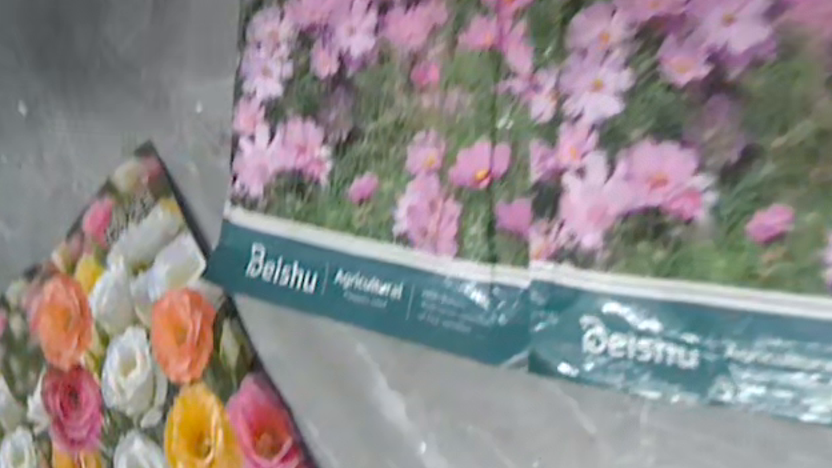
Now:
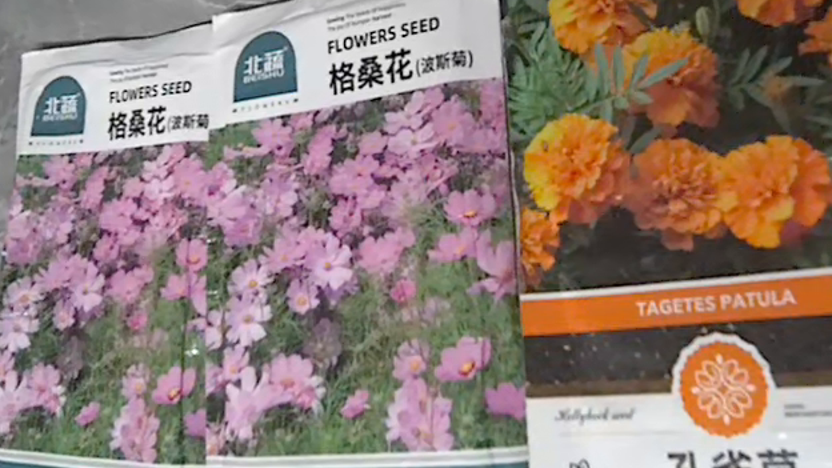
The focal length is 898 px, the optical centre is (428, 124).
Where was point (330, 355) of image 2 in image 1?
[727, 148]
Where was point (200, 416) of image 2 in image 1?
[520, 208]
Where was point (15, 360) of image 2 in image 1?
[265, 110]
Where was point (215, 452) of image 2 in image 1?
[543, 258]
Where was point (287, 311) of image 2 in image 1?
[657, 79]
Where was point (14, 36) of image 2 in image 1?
out of view
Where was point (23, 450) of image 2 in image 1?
[280, 218]
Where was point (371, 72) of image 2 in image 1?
out of view
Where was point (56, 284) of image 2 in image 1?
[312, 19]
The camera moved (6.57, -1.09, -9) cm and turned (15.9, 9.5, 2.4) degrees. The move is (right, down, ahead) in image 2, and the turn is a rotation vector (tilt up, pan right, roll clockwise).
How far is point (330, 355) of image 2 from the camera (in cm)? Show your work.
In image 1: (727, 148)
Lens distortion: small, but non-square pixels can throw off triangulation
Depth by eye ≈ 29.2 cm
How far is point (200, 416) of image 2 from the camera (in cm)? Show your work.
In image 1: (520, 208)
Lens distortion: small, but non-square pixels can throw off triangulation
Depth by eye ≈ 31.2 cm
